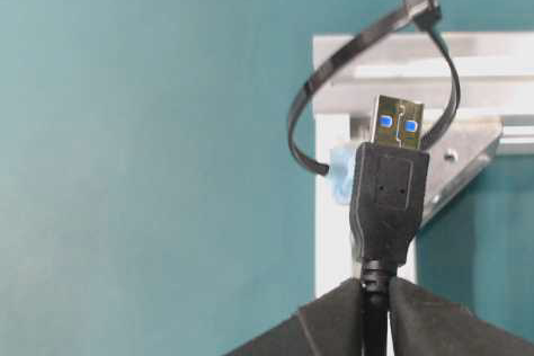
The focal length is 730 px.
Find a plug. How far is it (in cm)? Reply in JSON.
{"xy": [391, 167], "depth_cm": 15.9}
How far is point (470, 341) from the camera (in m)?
0.102
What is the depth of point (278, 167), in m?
0.246
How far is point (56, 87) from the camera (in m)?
0.256
